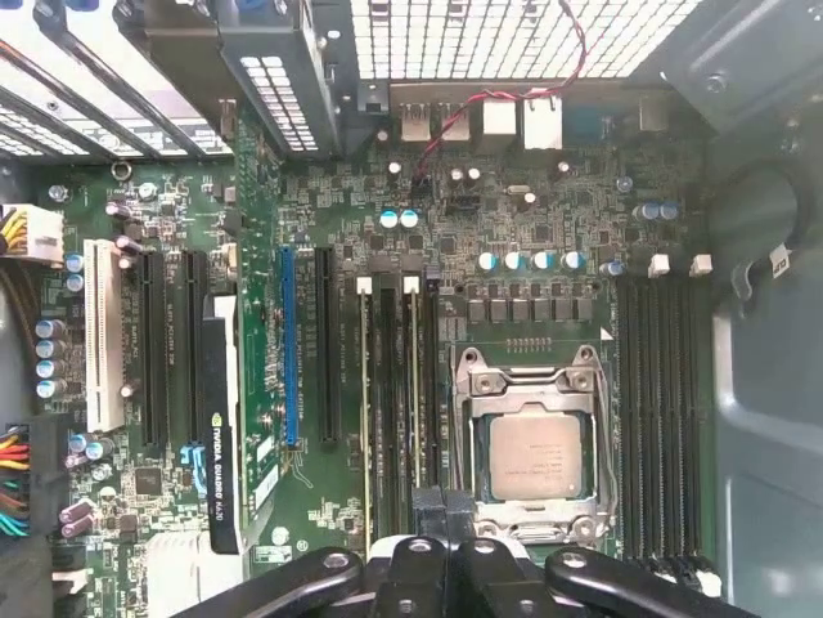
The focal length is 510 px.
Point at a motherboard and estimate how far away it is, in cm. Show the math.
Location: (338, 337)
Endpoints: (52, 370), (688, 351)
Apparent size = √((688 - 52)² + (370 - 351)²) = 636 px
True size ≈ 30.3 cm
Depth = focal length × true size / apparent size = 510 × 30.3 / 636 = 24.3 cm
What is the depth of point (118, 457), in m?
0.242
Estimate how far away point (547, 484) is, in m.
0.241
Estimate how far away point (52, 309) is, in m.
0.239
